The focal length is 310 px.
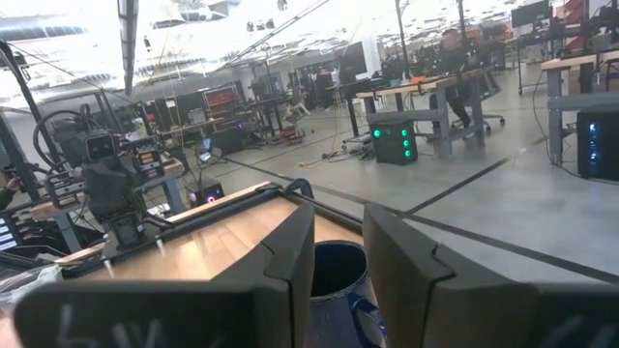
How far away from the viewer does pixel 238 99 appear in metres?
5.48

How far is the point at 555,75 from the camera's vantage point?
3.11 metres

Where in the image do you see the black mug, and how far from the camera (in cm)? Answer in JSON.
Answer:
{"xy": [338, 278], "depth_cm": 36.7}

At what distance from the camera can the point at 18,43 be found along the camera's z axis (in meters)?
3.81

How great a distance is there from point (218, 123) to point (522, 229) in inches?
183.03

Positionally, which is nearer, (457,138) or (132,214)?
(132,214)

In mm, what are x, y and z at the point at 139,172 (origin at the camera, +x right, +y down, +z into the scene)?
(-333, -3, 607)

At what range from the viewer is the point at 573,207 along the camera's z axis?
2.34m

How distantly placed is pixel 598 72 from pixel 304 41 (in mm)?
3985

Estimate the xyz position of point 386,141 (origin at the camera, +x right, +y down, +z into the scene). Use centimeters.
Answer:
(100.4, -43.5, 417.6)

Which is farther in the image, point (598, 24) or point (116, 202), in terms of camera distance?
point (598, 24)

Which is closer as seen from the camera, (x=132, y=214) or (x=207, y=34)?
(x=132, y=214)

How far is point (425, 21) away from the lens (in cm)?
458.8

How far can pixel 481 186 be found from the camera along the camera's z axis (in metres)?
3.04

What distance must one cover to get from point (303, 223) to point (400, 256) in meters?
0.03

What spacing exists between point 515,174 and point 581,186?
21.93 inches

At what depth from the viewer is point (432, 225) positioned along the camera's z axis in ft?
8.31

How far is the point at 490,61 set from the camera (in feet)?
14.04
